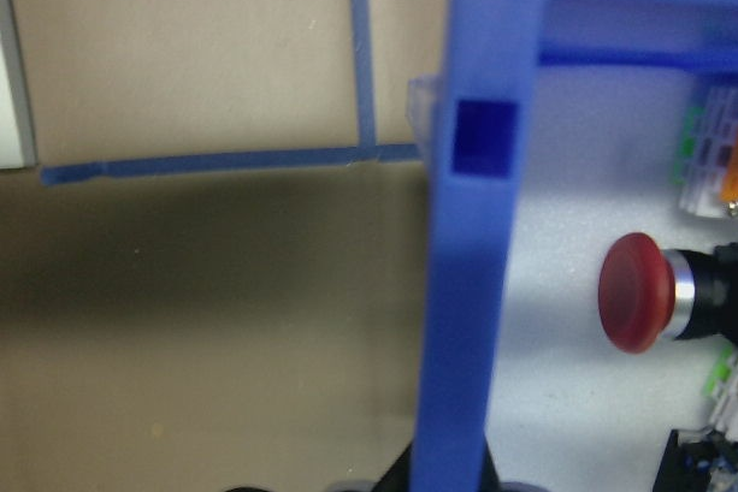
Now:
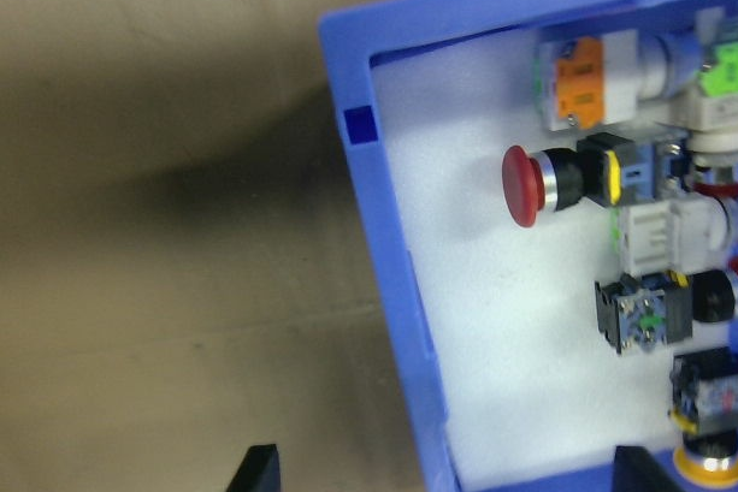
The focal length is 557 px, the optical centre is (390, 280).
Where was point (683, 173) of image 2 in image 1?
out of view
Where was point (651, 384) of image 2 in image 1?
out of view
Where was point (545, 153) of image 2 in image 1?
moved
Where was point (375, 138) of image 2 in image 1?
moved
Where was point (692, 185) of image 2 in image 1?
out of view
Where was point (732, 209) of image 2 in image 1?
out of view
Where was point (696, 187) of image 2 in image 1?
out of view
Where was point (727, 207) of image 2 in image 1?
out of view
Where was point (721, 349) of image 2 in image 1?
out of view
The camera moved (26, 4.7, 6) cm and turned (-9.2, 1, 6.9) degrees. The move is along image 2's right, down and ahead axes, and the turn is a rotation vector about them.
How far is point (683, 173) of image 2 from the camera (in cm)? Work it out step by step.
Same point in image 1: out of view, so can't triangulate
Estimated depth: about 25.0 cm
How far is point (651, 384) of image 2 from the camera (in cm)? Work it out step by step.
Same point in image 1: out of view, so can't triangulate
Estimated depth: about 33.9 cm
